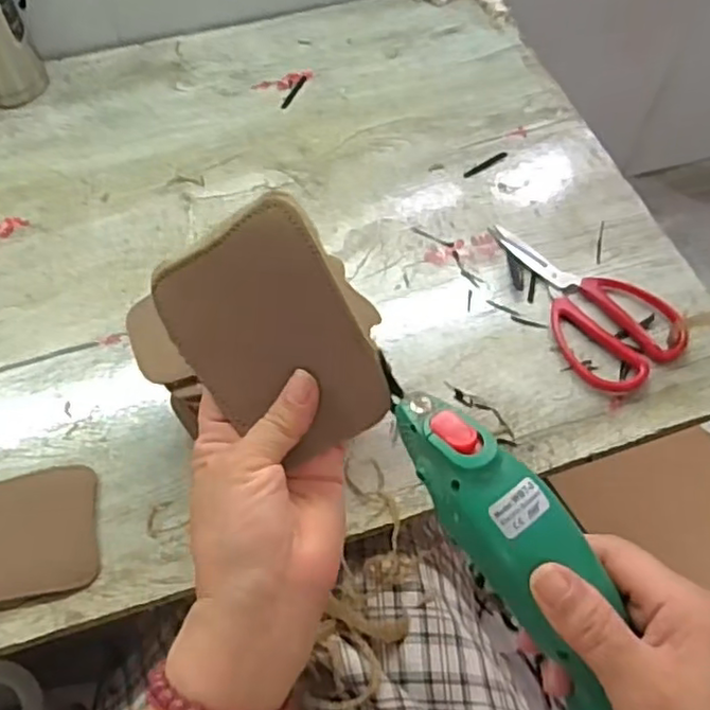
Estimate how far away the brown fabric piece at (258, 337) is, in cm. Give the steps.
Opposite edges: (209, 236), (354, 437)
Real size across the line of sight ≈ 11.8 cm
Apparent size = √((354 - 209)² + (437 - 236)²) = 248 px
Focal length ≈ 690 px
Depth = focal length · real size / apparent size = 690 · 11.8 / 248 = 32.8 cm
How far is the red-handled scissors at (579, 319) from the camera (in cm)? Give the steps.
Opposite edges: (492, 235), (684, 321)
Real size across the line of sight ≈ 18.0 cm
Apparent size = √((684 - 492)² + (321 - 235)²) = 210 px
Depth = focal length · real size / apparent size = 690 · 18.0 / 210 = 59.1 cm
